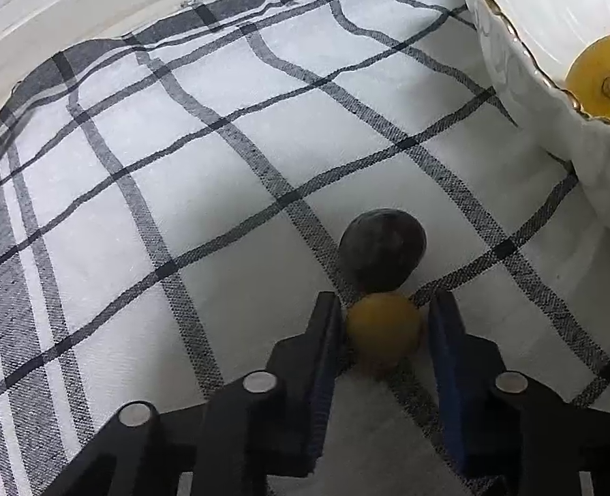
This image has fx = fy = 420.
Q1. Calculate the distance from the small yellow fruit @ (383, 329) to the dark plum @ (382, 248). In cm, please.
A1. 2.5

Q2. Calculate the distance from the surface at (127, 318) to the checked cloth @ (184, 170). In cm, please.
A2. 6.9

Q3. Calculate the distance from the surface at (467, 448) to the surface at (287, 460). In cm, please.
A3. 3.3

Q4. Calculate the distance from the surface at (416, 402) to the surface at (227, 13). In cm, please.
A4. 25.6

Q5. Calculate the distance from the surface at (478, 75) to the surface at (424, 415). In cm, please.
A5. 16.3

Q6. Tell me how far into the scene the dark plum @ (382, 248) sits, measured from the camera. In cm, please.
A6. 12.1

